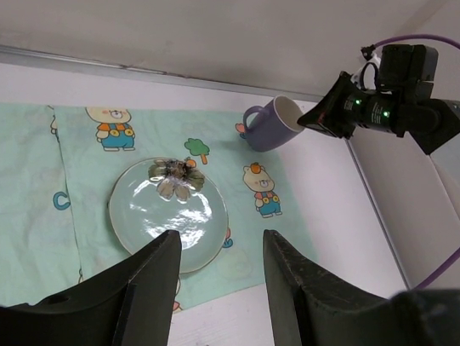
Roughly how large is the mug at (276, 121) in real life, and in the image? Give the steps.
Actual size ~ 12.1 cm
Opposite edges: (244, 135), (301, 111)
Size in pixels = sqrt((301 - 244)**2 + (135 - 111)**2) = 62 px
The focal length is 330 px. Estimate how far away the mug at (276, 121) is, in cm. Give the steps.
Distance = focal length * actual size / size in pixels = 330 * 12.1 / 62 = 64.4 cm
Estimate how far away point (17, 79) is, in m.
0.514
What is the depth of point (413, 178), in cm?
81.5
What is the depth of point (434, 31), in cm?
74.9
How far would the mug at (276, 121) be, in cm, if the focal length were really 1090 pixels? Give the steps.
Distance = focal length * actual size / size in pixels = 1090 * 12.1 / 62 = 212.7 cm
